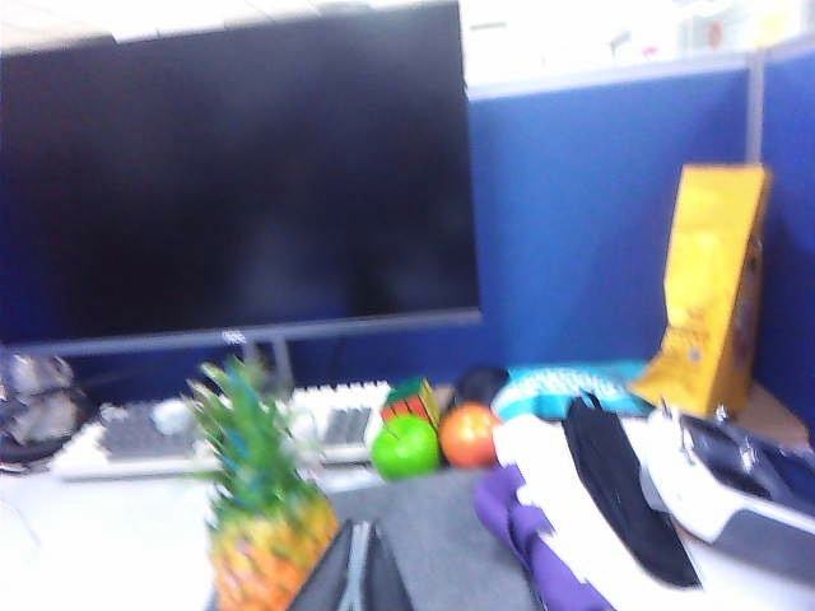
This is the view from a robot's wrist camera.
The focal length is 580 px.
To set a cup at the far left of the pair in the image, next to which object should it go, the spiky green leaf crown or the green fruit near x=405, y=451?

the spiky green leaf crown

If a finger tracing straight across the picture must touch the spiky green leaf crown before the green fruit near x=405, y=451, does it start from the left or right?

left

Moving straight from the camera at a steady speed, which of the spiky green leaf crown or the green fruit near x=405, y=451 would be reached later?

the green fruit

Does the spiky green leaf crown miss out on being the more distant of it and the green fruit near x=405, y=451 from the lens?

yes

